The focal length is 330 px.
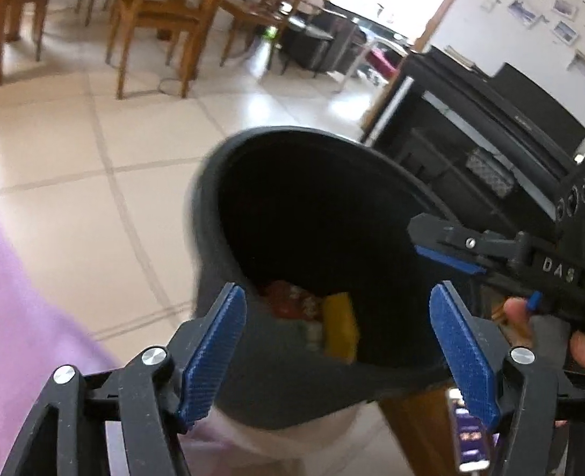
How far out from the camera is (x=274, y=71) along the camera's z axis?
8.000ft

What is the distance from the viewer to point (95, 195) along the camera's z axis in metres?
1.02

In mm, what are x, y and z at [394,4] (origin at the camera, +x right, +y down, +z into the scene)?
(1269, -3084, 3470)

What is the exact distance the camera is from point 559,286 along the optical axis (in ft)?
0.41

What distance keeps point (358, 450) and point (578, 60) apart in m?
2.25

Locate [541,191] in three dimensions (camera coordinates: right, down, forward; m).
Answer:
(1.093, -0.187, 1.162)

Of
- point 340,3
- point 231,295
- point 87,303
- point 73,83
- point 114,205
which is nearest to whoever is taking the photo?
point 231,295

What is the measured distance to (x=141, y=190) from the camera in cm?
113.3

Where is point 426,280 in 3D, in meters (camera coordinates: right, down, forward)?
(0.147, 0.049, 0.346)

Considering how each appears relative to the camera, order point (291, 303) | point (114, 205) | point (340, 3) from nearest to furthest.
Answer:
1. point (291, 303)
2. point (114, 205)
3. point (340, 3)

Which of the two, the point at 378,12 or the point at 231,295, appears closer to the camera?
the point at 231,295

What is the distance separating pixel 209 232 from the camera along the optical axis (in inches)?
7.65

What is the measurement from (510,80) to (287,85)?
1582mm

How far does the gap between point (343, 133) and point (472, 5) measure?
1.26 metres

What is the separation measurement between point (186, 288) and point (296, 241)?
26.05 inches

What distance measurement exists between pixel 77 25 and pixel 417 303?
2.82 metres

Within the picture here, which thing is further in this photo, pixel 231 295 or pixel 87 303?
pixel 87 303

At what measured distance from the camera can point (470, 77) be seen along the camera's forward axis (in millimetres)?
1288

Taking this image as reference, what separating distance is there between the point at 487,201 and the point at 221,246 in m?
1.28

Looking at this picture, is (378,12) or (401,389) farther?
(378,12)

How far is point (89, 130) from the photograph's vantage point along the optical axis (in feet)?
3.92

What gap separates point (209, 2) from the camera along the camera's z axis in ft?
4.35

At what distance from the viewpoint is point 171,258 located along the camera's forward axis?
101.8 cm
